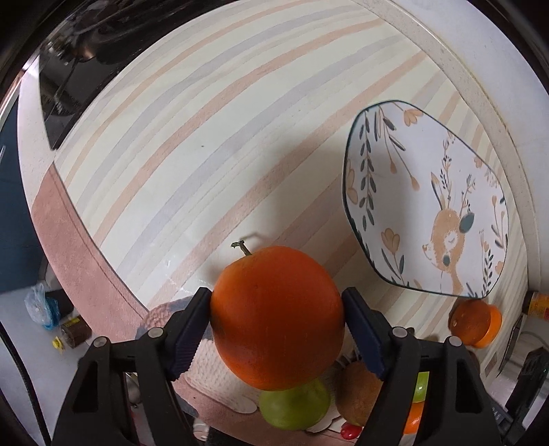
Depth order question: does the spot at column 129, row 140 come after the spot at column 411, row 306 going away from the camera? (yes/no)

No

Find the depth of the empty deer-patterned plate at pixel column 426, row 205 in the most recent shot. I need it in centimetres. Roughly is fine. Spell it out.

Sixteen centimetres

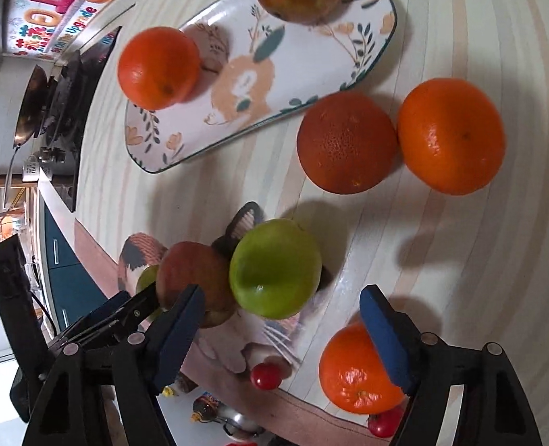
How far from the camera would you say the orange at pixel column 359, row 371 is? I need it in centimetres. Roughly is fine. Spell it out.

Eleven centimetres

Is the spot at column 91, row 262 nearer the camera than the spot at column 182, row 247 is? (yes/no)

No

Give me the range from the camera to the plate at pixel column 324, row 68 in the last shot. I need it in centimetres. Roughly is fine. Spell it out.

Fifteen centimetres

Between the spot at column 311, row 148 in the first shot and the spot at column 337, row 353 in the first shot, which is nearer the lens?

The spot at column 337, row 353 in the first shot

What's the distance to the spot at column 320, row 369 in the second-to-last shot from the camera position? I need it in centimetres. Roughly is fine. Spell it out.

Nine centimetres

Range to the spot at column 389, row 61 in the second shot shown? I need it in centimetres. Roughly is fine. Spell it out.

Thirteen centimetres

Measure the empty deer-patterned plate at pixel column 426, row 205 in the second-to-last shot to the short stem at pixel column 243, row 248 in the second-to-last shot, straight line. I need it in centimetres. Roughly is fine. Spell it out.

Seventeen centimetres

